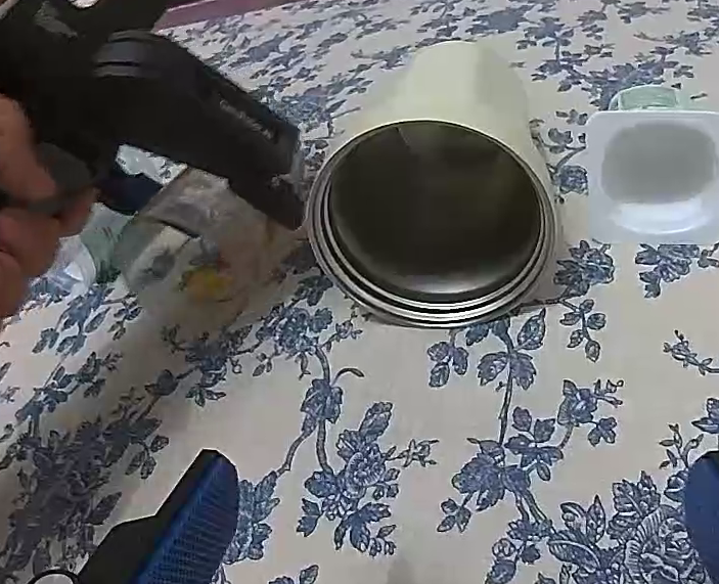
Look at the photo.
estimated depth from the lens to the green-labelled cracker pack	not in frame
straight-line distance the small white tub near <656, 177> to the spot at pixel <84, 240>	298mm
